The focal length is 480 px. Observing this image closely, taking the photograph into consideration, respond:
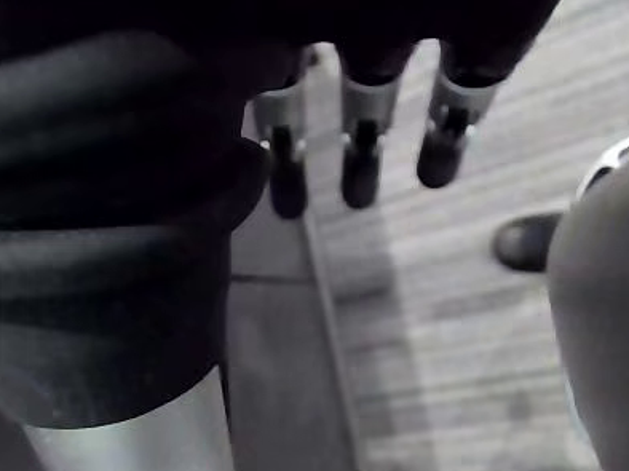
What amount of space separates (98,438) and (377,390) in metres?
0.57

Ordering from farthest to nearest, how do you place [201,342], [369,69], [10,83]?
[369,69], [201,342], [10,83]

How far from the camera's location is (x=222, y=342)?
0.07 m

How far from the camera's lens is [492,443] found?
0.53 meters

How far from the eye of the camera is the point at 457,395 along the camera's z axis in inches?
21.82

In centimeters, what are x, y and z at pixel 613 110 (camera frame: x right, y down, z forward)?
(30.8, -12.8, 48.6)

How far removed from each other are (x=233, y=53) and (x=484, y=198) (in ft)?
1.76

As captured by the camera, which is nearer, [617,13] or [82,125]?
[82,125]

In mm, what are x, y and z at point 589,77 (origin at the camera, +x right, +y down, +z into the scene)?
(289, -166, 498)

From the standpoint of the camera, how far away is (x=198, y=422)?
6.9cm

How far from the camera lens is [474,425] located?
1.784 feet

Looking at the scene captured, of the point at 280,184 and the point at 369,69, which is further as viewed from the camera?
the point at 280,184

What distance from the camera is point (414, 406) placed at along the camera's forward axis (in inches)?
22.72

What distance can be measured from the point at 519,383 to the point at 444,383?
85 millimetres

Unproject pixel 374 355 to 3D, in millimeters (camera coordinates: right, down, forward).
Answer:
(75, 152, 603)

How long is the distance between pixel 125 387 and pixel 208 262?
0.70 inches

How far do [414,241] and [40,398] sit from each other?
0.55 metres

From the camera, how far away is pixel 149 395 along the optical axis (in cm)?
6.1

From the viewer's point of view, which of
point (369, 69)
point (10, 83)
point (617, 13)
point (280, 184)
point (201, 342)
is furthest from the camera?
point (617, 13)

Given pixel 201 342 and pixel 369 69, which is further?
pixel 369 69

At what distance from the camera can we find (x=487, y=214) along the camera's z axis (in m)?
0.55

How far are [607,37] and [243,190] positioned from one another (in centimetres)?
56.6

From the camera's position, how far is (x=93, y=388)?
5.8cm
